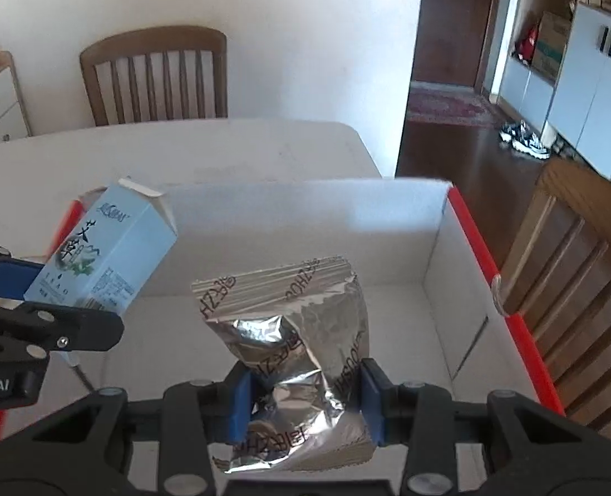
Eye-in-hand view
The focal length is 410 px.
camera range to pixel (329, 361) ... 12.1 centimetres
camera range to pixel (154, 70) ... 111.0 centimetres
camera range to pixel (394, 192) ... 29.3 centimetres
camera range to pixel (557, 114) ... 202.2 centimetres
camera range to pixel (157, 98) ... 116.6 centimetres
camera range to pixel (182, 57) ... 108.8 centimetres
